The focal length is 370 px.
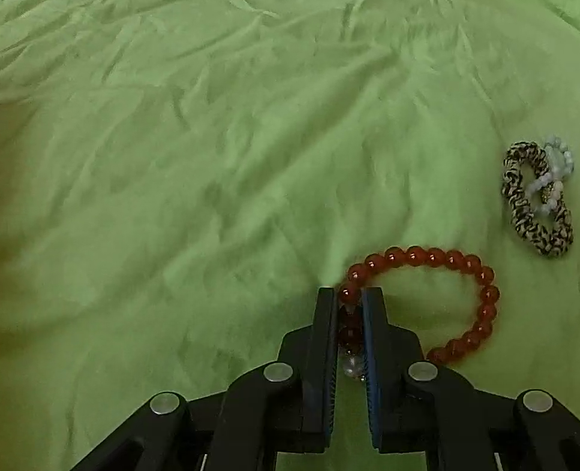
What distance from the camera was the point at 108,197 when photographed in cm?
12.1

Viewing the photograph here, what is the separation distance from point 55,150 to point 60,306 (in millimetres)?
65

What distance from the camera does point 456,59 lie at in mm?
196

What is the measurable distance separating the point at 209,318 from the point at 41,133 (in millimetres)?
110

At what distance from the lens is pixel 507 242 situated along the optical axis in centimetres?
13.7

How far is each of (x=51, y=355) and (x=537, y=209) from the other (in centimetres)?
20.8

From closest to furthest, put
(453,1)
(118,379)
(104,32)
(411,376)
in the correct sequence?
(411,376)
(118,379)
(104,32)
(453,1)

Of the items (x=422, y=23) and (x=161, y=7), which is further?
(x=422, y=23)

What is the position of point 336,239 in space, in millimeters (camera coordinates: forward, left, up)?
(127, -16, -2)

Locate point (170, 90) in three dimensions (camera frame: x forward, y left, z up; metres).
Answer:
(0.148, 0.055, 0.062)

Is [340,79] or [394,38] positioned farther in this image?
[394,38]

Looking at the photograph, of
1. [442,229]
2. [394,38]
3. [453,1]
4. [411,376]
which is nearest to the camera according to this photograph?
[411,376]

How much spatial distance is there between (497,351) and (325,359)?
2.98 inches

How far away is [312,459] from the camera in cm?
9.2

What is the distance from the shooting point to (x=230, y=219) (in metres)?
0.124

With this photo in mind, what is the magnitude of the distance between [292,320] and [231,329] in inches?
0.74

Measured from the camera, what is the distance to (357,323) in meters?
0.113

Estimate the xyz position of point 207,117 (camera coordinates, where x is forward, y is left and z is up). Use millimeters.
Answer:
(143, 35, 47)

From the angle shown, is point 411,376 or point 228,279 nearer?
point 411,376

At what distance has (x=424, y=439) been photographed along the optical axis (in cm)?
6.1

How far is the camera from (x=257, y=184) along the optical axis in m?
0.131

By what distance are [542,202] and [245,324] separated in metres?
0.150

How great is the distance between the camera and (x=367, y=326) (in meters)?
0.096
